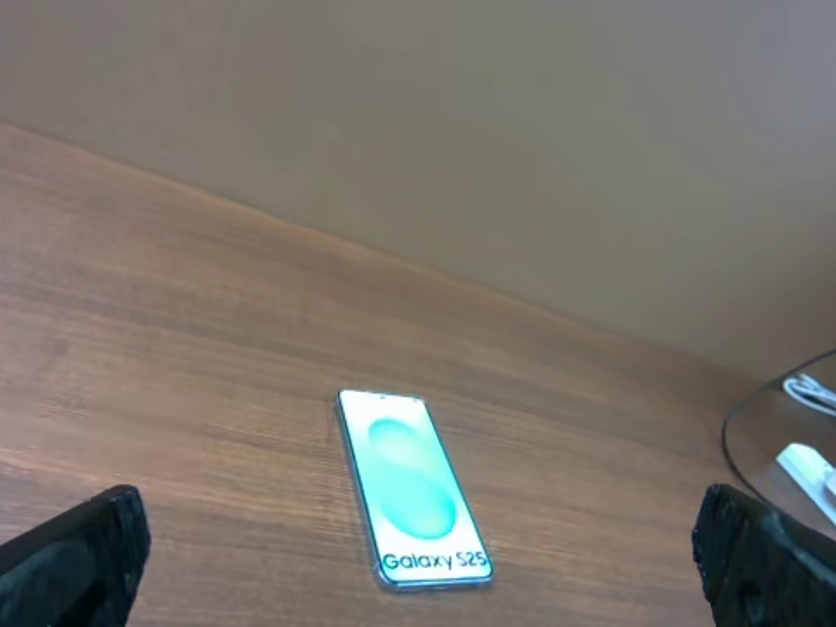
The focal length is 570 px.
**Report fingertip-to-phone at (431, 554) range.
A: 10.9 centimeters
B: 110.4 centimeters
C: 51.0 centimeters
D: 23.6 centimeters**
D

